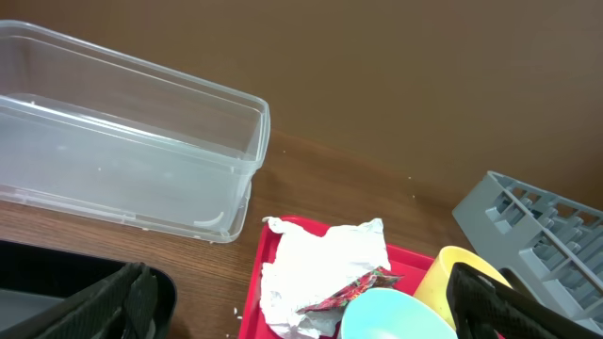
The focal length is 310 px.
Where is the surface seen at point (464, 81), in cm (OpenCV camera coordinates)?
(30.8, -16.9, 57.7)

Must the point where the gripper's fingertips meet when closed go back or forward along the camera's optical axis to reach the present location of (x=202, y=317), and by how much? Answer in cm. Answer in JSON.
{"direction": "forward", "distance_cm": 15.6}

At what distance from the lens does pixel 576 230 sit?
577 mm

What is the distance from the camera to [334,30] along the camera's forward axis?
1.750 feet

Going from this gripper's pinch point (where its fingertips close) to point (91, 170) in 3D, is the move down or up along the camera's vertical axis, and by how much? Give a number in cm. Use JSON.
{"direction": "up", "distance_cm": 3.3}

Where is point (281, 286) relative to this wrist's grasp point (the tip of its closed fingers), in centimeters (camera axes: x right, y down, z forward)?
(-1.8, 7.4, 18.8)

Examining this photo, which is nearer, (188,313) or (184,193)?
(188,313)

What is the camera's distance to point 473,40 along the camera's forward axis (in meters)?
0.542

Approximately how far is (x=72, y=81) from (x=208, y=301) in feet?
1.100

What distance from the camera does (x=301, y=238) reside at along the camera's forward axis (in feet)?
1.075

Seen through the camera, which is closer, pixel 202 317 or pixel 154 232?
pixel 202 317

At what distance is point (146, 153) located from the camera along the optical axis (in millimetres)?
262

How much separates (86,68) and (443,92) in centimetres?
58.4

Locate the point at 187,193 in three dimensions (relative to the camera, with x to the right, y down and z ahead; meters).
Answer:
(-0.113, 0.023, 0.301)

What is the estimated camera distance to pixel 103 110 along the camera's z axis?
16.35 inches

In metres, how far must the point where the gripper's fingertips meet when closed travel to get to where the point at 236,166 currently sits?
0.186

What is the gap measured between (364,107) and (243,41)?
0.257 meters

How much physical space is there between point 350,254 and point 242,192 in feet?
0.465

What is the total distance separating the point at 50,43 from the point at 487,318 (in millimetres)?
492

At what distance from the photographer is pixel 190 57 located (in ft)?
1.823

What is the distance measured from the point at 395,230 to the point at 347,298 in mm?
217

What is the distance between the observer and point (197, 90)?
1.347 ft

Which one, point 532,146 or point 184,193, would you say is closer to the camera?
point 184,193

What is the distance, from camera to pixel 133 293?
0.084 metres

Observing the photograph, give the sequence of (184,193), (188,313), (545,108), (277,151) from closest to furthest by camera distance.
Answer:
(188,313), (184,193), (277,151), (545,108)

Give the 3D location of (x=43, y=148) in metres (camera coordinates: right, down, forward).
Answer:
(-0.227, -0.020, 0.266)

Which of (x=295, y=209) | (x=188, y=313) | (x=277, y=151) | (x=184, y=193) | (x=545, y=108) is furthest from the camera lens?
(x=545, y=108)
